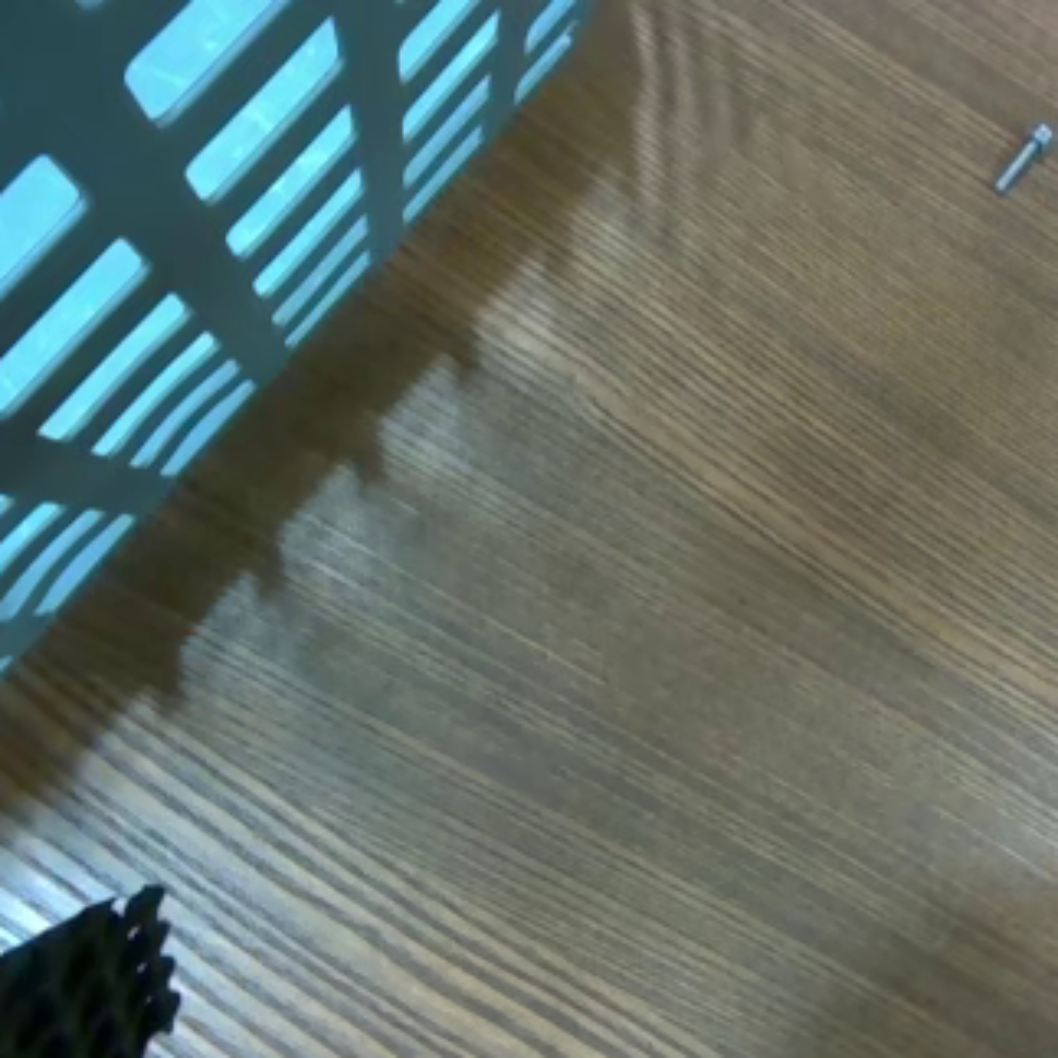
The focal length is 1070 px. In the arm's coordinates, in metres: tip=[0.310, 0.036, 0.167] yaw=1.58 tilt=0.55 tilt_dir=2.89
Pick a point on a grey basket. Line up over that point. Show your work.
Grey basket: pixel (11, 214)
Where the gripper would land: (566, 770)
Error right in the picture ≈ -0.061 m
Error up in the picture ≈ 0.069 m
Picture right, in the arm's axes = (cos(yaw), sin(yaw)) = (cos(1.58), sin(1.58)) = (-0.009, 1.000)
Picture up, in the arm's axes = (-sin(yaw), cos(yaw)) = (-1.000, -0.009)
Move = error right × picture right + error up × picture up = -0.061 × (-0.009, 1.000) + 0.069 × (-1.000, -0.009) = (-0.068, -0.062) m
Target = tip + move = (0.310, 0.036) + (-0.068, -0.062) = (0.242, -0.026) m
Length of the move = √((-0.068)² + (-0.062)²) = 0.092 m
Lined up before the move (within 0.02 m)? 0.092 ≥ 0.02, so no
